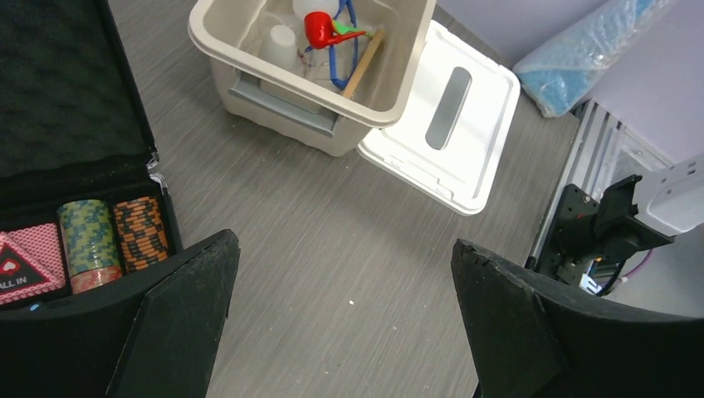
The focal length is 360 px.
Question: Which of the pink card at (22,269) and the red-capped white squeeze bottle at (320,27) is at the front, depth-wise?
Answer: The pink card

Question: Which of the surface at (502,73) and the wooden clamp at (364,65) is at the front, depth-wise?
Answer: The wooden clamp at (364,65)

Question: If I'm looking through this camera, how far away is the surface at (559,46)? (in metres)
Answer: 0.569 m

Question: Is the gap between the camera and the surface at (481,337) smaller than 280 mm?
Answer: Yes

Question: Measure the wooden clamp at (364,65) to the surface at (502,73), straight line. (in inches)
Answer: 10.3 in

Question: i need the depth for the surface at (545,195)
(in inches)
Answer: 22.5 in

